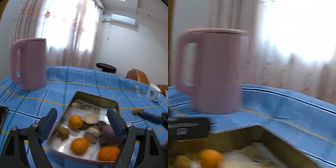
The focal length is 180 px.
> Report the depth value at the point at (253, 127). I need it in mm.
303
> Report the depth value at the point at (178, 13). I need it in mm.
994
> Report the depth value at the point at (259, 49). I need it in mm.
1139
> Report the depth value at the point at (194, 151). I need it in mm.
244
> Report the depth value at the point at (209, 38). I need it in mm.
424
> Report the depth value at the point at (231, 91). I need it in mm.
468
